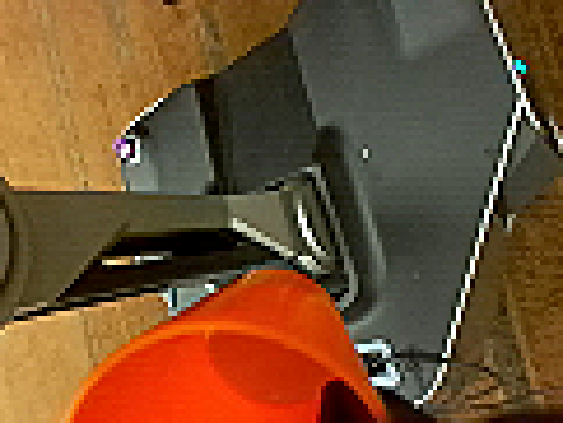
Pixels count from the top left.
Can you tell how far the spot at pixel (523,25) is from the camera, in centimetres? The spot at pixel (523,25) sits about 65.3 centimetres away.
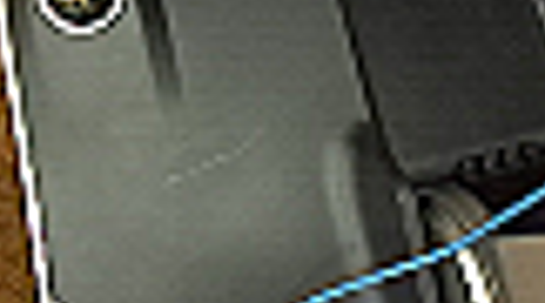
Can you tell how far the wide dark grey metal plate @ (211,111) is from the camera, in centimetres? The wide dark grey metal plate @ (211,111) sits about 41.4 centimetres away.
